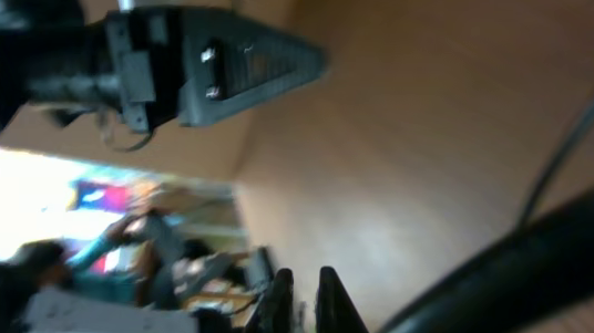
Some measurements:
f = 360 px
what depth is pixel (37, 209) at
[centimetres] Looks like 243.4 centimetres.
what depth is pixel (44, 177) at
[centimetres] Looks like 242.9 centimetres.
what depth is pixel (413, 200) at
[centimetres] Looks like 39.3 centimetres.
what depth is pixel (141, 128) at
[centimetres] Looks like 19.4 centimetres.
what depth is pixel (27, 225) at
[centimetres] Looks like 242.7 centimetres.
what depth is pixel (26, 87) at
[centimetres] Looks like 22.8 centimetres.
